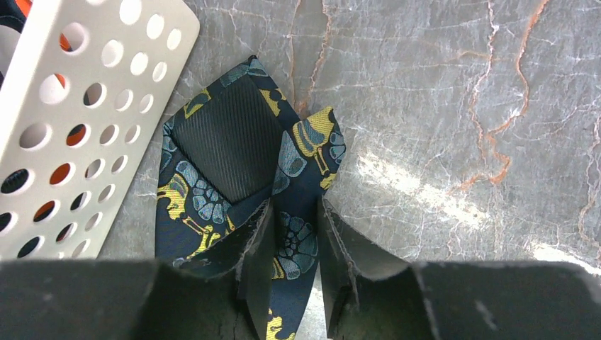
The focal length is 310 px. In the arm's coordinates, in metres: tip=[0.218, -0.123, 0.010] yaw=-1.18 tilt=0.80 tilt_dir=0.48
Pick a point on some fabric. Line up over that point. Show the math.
Fabric: pixel (246, 155)
Where the gripper would land: (295, 205)
Offset right in the image: about -0.023 m
Offset up in the image: about 0.025 m
Image right, in the arm's axes = (cos(yaw), sin(yaw)) = (cos(-1.18), sin(-1.18)) = (0.381, -0.925)
Image up, in the arm's axes = (-sin(yaw), cos(yaw)) = (0.925, 0.381)
Move = offset right * image right + offset up * image up = -0.023 * (0.381, -0.925) + 0.025 * (0.925, 0.381) = (0.014, 0.031) m
Target = tip + move = (0.218, -0.123) + (0.014, 0.031) = (0.232, -0.092) m
Distance to move = sqrt(0.014^2 + 0.031^2) = 0.034 m
Lined up before the move (within 0.02 m)? 0.034 >= 0.02, so no
